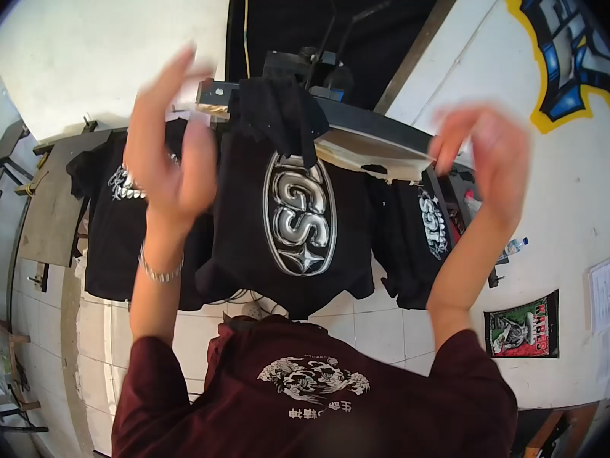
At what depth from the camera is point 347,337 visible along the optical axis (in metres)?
1.340

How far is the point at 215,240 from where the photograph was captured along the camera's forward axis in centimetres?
53.5

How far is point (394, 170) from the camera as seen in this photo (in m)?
0.316

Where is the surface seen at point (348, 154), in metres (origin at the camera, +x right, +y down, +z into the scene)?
(0.061, -0.104, 0.317)

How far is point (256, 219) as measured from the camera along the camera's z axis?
560 millimetres

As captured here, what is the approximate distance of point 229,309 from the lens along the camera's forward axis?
4.069 ft

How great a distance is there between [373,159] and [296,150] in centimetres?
13.9

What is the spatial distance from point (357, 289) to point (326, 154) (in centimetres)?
48.4

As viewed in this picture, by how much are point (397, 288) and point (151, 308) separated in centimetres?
72.0

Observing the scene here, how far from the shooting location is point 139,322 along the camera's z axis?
9.57 inches

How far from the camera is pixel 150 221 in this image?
194mm

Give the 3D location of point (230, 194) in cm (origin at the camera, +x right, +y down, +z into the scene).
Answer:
(-18.6, -8.7, 56.3)

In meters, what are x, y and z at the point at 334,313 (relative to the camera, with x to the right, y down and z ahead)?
(0.184, 0.518, 1.383)

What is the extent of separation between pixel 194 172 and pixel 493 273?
1.240 metres

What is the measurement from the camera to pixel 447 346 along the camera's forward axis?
259 mm

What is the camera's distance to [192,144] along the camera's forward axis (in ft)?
0.407
